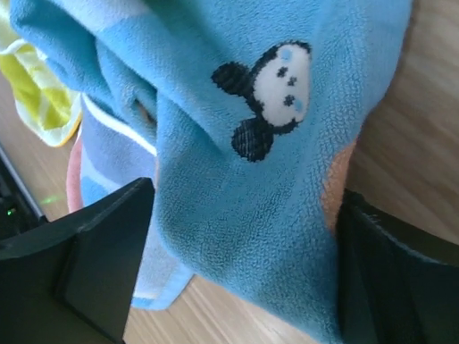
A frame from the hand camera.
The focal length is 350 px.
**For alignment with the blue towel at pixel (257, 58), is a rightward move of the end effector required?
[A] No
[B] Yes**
[B]

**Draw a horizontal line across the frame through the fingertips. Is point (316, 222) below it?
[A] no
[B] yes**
[B]

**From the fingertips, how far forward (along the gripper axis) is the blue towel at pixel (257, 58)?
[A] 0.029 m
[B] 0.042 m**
[B]

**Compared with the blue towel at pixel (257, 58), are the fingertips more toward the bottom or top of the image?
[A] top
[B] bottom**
[B]

